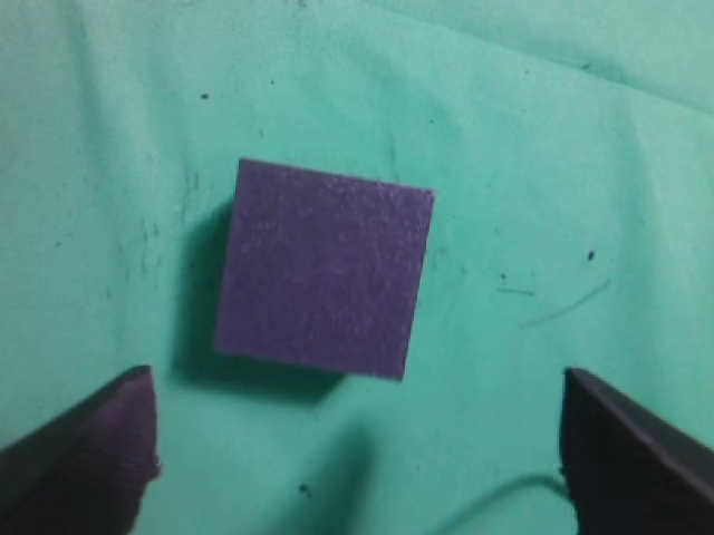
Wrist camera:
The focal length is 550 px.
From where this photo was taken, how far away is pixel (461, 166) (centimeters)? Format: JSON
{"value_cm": 20.6}

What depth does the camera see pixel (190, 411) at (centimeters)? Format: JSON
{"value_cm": 21.2}

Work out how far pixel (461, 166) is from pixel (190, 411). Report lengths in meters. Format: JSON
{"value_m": 0.140}

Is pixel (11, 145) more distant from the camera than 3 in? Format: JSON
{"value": true}

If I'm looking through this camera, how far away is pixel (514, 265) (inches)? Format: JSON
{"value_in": 8.2}

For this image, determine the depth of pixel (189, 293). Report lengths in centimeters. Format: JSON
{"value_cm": 20.8}

